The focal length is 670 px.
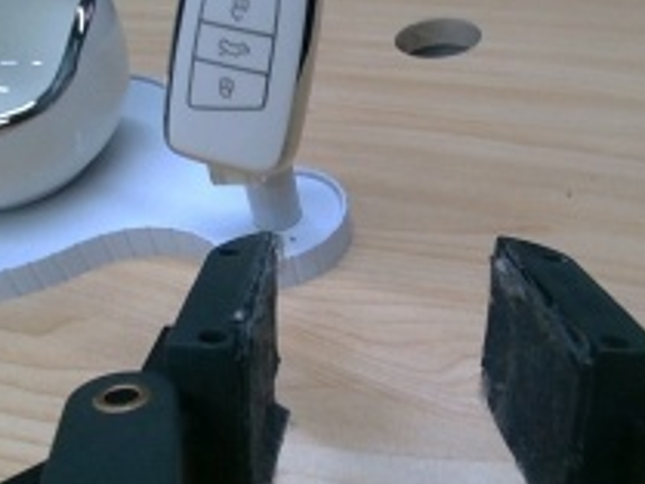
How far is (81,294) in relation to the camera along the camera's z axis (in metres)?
0.28

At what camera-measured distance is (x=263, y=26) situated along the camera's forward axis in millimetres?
177

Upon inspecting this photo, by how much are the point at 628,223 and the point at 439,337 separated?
0.09 meters

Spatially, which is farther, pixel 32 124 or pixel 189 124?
pixel 32 124

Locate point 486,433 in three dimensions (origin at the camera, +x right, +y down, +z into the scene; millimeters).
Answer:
(50, 59, 203)

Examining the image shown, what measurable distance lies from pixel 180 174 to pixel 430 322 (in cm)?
13.7

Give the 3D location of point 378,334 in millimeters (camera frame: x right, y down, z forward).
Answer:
(20, 33, 238)

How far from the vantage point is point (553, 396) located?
0.08 metres

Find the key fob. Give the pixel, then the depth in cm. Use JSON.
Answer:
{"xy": [236, 47], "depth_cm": 18.1}

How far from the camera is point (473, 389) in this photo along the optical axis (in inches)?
8.46

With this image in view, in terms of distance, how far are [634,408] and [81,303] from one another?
23.9 cm

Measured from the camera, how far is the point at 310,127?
343 mm

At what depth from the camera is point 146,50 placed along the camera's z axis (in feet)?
1.44

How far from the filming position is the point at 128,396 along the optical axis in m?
0.07

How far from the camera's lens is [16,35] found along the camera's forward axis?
1.082ft

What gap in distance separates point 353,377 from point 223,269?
0.460ft

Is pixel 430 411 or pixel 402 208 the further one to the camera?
pixel 402 208

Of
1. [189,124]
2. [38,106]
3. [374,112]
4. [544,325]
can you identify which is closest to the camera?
[544,325]
